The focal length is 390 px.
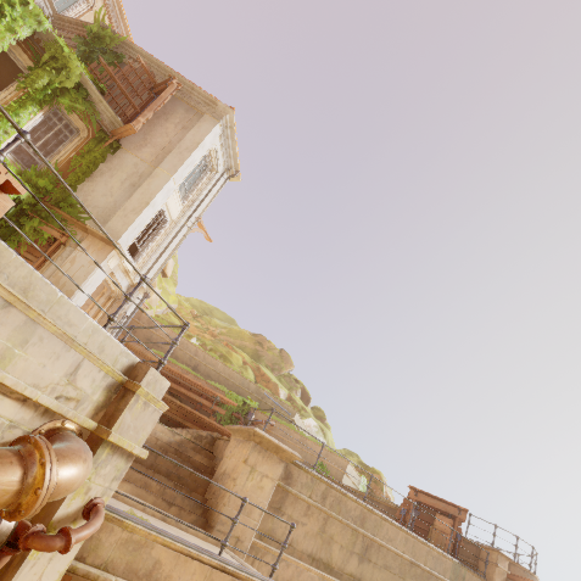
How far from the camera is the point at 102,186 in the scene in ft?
49.2

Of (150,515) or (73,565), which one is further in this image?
(150,515)

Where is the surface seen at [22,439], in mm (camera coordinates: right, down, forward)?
(-2541, 1413, 3542)

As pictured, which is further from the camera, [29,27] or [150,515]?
[29,27]

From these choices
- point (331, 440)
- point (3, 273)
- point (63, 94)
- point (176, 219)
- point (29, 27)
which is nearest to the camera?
point (3, 273)

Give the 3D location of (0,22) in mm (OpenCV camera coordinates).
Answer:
(-8999, -8231, 12563)

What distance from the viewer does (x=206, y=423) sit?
48.1ft

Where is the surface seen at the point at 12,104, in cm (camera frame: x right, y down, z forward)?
(-906, -600, 1301)

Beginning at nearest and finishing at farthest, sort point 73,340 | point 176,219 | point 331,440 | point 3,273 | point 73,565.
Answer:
1. point 3,273
2. point 73,340
3. point 73,565
4. point 176,219
5. point 331,440

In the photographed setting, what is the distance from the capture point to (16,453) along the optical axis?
10.8 ft

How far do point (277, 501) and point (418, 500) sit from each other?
839 centimetres

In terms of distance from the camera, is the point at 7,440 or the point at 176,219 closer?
the point at 7,440

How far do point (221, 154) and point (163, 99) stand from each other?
3.79 meters

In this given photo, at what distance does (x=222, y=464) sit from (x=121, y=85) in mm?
14905

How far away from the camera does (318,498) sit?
1044cm

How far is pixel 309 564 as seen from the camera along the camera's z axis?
9.82 m

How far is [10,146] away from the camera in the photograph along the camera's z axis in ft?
12.6

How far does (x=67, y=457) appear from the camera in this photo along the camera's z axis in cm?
368

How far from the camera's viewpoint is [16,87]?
1340 cm

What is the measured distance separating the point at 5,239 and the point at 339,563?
14.4 m

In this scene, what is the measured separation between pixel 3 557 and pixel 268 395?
56.4ft

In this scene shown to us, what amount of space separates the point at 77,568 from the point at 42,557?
0.91m

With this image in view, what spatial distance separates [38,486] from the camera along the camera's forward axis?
3261 millimetres
